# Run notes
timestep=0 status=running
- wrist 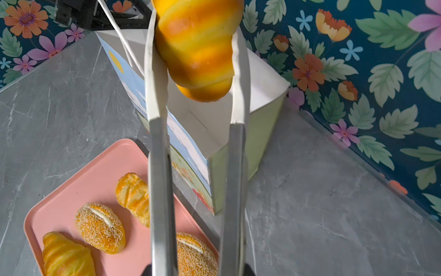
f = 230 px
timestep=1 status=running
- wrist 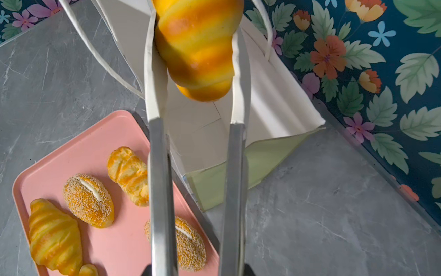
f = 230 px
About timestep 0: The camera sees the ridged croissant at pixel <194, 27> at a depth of 10.9 centimeters.
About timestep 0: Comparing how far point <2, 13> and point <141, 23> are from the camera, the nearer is point <141, 23>.
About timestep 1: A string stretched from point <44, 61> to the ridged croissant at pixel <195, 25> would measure 61.8 centimeters.
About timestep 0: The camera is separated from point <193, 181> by 37.8 centimeters.
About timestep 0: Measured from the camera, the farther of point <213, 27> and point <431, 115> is point <431, 115>.
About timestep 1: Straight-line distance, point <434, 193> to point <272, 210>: 25.7 centimeters.
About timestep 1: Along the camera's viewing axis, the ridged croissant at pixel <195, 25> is 10.5 centimeters out.
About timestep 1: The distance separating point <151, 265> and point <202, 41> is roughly 9.0 centimeters.
